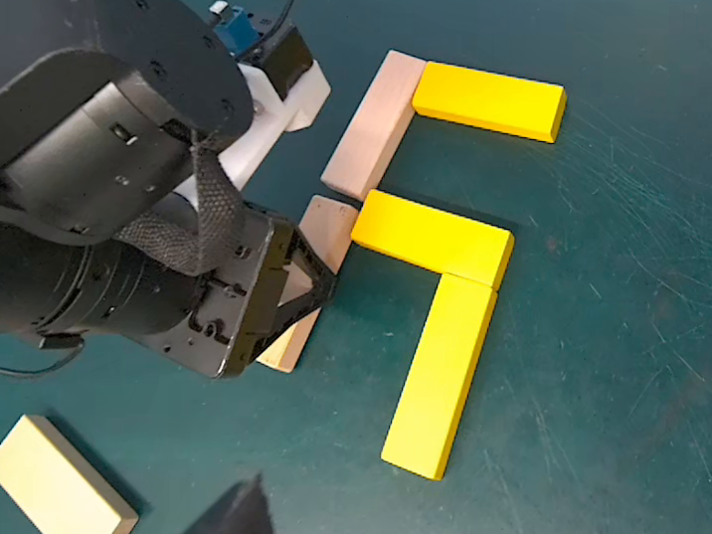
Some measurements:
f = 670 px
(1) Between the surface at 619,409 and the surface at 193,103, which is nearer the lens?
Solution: The surface at 193,103.
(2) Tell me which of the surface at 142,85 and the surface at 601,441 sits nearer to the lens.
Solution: The surface at 142,85.
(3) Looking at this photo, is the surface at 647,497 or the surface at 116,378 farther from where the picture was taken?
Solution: The surface at 116,378.
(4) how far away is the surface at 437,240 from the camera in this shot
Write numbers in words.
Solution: Fifteen inches.
